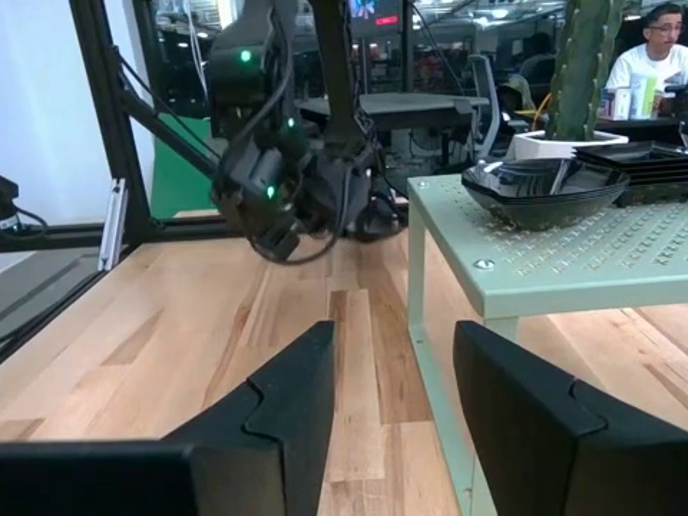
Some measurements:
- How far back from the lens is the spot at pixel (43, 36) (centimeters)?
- 270.5 centimeters
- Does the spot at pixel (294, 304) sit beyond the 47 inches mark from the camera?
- No
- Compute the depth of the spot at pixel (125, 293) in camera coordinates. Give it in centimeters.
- 58.7 centimeters
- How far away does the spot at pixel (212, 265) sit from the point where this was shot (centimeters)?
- 64.9 centimeters
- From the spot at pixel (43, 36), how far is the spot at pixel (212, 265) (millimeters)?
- 2881 millimeters
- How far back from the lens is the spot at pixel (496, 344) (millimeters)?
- 90 millimeters
